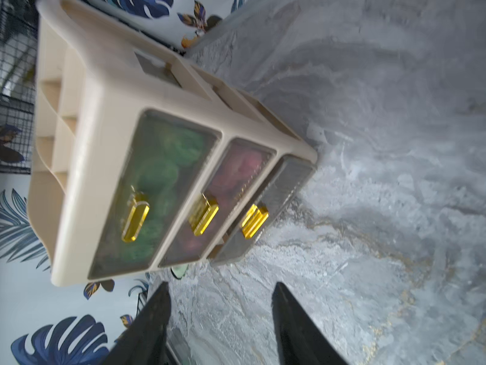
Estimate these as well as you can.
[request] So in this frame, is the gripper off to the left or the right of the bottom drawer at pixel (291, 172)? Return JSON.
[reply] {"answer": "left"}
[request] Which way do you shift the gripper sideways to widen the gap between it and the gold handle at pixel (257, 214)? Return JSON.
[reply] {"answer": "left"}
